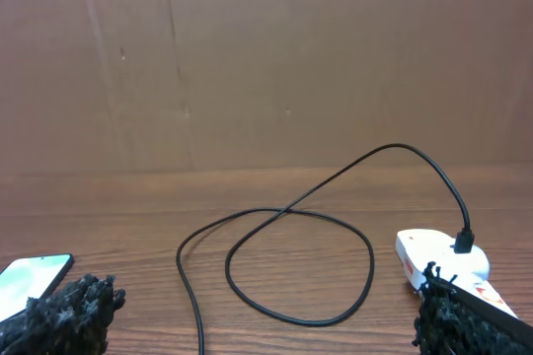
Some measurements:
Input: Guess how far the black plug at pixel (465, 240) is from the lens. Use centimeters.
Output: 29
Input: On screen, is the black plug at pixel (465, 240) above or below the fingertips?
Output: above
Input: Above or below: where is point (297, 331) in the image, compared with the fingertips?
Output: below
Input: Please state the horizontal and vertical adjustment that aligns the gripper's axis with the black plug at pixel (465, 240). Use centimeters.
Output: 18 to the right, 10 down
